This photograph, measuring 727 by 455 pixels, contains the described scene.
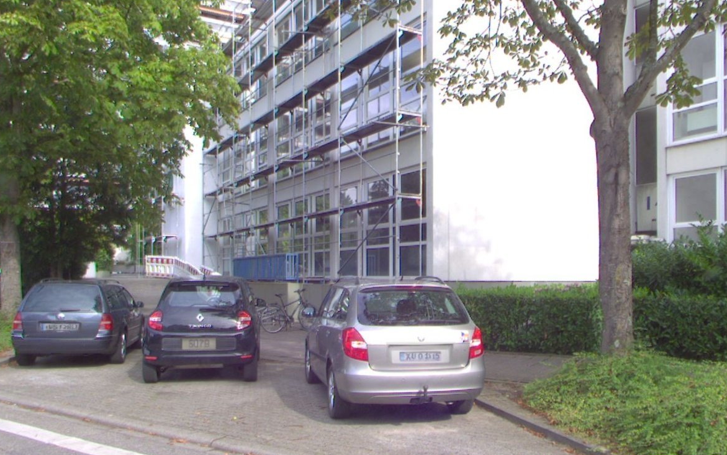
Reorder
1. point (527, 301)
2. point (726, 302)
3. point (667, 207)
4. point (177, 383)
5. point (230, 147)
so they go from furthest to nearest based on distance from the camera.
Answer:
1. point (230, 147)
2. point (667, 207)
3. point (527, 301)
4. point (726, 302)
5. point (177, 383)

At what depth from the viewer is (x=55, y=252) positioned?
67.2ft

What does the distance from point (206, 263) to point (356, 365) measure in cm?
2620

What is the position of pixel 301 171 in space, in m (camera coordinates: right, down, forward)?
(-2.33, -1.99, 23.10)

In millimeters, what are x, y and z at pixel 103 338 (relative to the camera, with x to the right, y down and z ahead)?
(-4282, 1768, 10095)

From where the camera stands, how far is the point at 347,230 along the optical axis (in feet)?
63.9

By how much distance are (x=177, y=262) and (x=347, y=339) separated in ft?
80.2

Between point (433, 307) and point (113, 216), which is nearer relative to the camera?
point (433, 307)

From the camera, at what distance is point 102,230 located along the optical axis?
21.3m

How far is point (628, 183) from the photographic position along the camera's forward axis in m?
6.72

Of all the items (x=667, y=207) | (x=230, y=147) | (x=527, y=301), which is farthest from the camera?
(x=230, y=147)

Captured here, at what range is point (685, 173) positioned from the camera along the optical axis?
1698 centimetres

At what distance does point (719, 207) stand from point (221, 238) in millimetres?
22658

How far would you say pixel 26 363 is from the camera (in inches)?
413

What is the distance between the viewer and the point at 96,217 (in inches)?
813

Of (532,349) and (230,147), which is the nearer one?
(532,349)

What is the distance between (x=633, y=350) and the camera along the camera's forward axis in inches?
254

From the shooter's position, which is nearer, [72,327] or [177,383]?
[177,383]

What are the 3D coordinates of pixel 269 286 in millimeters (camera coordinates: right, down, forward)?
(-3160, 1906, 20541)

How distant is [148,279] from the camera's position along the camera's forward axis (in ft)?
94.9

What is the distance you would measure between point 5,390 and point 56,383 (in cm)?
75

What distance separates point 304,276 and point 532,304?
12.1 meters

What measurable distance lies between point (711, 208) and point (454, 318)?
15.5 metres
